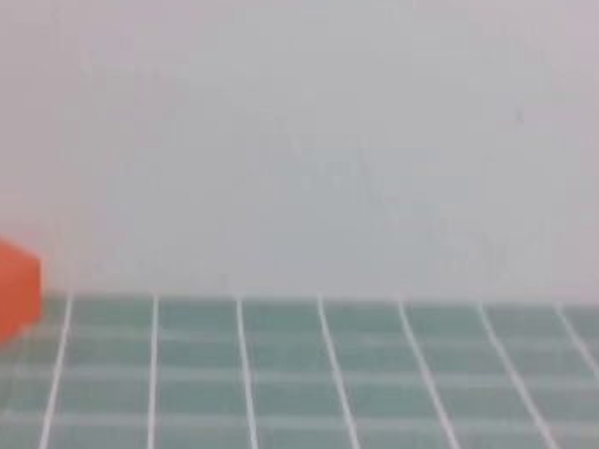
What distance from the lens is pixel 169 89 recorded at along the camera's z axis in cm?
54.8

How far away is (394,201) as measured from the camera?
0.600m

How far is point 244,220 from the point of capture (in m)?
0.592

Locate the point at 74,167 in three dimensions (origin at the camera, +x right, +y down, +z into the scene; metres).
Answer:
(-0.121, -0.031, 0.562)

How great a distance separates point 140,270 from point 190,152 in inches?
3.13

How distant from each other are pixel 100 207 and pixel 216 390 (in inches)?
4.85

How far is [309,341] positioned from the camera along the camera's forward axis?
584 mm

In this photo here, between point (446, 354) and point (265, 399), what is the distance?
0.380ft

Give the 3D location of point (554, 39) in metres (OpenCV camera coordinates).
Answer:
(0.135, -0.099, 0.566)

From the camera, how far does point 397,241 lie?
61.3cm

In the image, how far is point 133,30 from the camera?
53.0 centimetres

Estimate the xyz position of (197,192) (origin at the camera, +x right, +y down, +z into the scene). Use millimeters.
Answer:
(-56, -18, 580)

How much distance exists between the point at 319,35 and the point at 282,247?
128 millimetres

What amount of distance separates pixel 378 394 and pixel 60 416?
0.532ft

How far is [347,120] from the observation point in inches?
22.49

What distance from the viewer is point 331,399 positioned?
538 mm

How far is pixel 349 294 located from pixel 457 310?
0.066m

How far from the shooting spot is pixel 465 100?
57.6 cm
